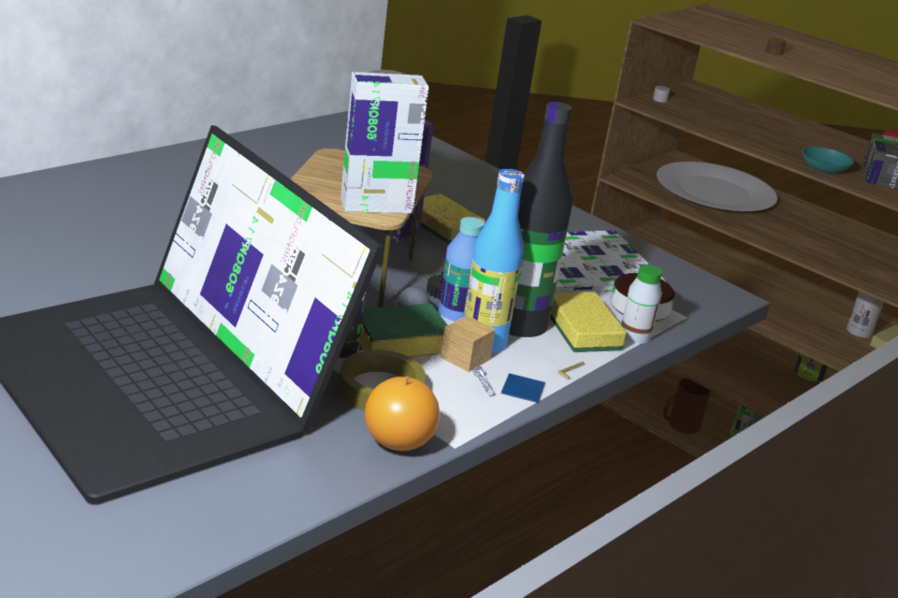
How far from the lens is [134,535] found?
41.82 inches

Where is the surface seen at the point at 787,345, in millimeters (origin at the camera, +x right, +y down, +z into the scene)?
(686, 94, 2319)

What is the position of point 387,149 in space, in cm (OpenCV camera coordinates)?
(-7.5, -18.2, 139.4)

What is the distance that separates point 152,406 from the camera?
1.220 m

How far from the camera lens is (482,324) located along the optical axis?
4.603 feet

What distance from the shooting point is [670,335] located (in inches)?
60.34

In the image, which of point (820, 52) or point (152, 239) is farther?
point (820, 52)

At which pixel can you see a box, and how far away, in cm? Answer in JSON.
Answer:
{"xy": [383, 142], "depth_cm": 138.8}

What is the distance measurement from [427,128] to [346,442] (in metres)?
0.551

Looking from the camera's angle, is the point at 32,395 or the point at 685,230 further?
the point at 685,230

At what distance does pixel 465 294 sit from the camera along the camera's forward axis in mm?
1471

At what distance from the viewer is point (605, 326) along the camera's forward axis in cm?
147.2

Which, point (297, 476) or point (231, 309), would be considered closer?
point (297, 476)

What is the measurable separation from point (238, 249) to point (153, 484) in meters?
0.321

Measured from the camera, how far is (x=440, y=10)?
4495 millimetres

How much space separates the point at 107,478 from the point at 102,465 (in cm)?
2.1

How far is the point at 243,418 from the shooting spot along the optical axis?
1225mm

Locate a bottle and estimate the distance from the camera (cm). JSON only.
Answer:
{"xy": [458, 269], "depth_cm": 145.6}

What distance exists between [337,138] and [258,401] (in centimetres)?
84.5
